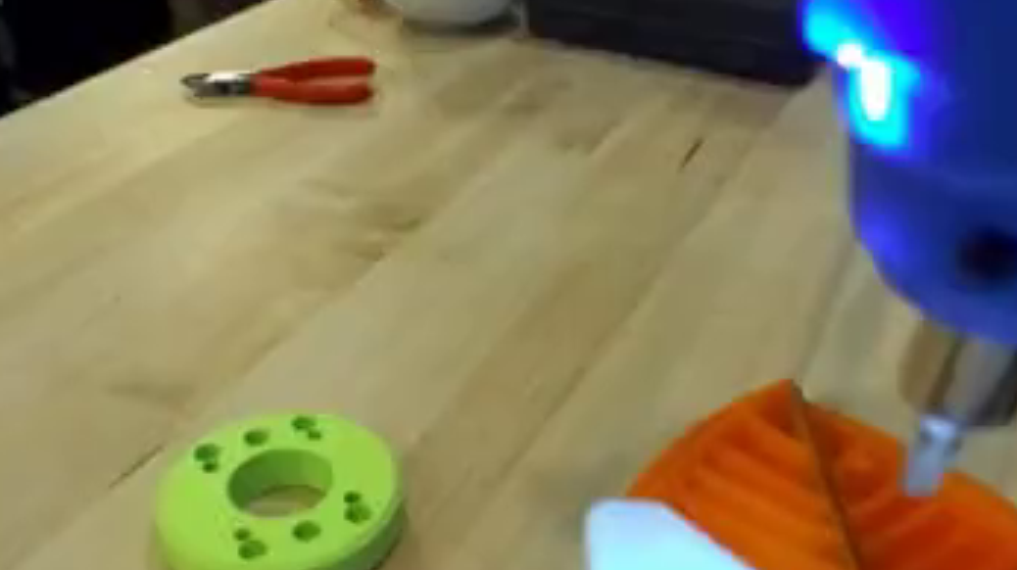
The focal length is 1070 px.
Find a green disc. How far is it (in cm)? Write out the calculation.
Location: (260, 547)
Edge pixels: (157, 508), (401, 508)
Size in pixels = 401 - 157 = 244 px
Actual size ≈ 8.7 cm
Depth = focal length × actual size / size in pixels = 1070 × 8.7 / 244 = 38.2 cm
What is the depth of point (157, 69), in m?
0.782
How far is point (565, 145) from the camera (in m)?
0.691
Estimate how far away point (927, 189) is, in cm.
8.2
